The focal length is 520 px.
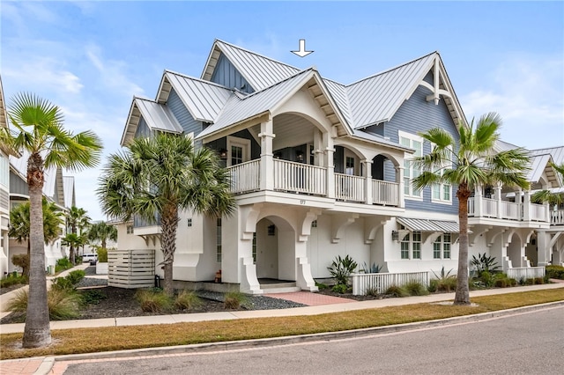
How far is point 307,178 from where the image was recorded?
1839cm

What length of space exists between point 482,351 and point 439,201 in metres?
17.1

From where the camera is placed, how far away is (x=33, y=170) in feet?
33.8

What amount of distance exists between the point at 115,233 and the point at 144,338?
189ft

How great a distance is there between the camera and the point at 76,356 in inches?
362

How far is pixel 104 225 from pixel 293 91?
53.0 meters

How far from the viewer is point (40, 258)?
10250 mm

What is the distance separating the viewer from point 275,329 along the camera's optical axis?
38.2ft

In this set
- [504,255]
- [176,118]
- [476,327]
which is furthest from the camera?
[504,255]

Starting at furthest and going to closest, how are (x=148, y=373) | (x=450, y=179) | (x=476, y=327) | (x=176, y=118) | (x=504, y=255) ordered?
(x=504, y=255) → (x=176, y=118) → (x=450, y=179) → (x=476, y=327) → (x=148, y=373)

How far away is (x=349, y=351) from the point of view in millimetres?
10219

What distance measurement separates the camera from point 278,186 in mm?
17438

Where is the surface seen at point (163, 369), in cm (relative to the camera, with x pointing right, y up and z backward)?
(-196, -301, -866)

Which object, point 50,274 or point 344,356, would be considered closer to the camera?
point 344,356

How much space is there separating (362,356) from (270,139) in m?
9.24

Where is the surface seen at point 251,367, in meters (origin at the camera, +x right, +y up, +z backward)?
(-0.51, -3.04, -8.84)

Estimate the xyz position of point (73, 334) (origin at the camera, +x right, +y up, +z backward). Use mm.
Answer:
(-4312, -3054, -10836)

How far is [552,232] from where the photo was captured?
34375 mm

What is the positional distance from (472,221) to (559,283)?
19.1ft

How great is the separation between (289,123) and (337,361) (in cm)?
1266

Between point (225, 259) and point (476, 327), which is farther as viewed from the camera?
point (225, 259)

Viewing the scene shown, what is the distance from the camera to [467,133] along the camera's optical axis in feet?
56.3

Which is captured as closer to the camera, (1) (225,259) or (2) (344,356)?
(2) (344,356)
